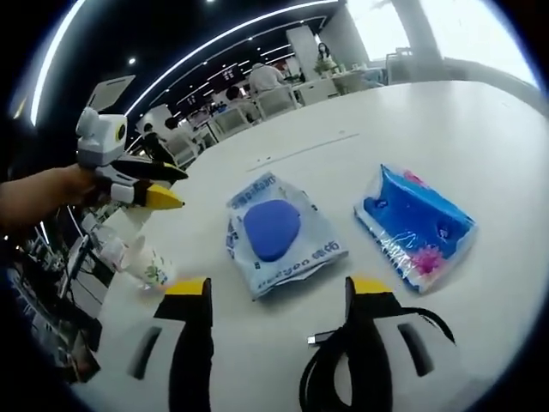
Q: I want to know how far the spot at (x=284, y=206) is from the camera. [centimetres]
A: 25.6
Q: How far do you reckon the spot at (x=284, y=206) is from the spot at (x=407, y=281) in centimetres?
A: 18.4
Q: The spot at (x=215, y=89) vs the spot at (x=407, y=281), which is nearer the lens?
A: spot at (x=407, y=281)
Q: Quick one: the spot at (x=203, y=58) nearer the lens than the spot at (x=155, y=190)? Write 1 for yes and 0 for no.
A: 0
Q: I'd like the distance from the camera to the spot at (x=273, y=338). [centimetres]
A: 13.3
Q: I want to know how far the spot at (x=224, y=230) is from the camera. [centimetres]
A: 29.9
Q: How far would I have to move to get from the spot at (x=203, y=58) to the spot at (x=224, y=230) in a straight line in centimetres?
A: 519.3
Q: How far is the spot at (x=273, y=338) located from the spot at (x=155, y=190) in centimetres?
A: 17.2
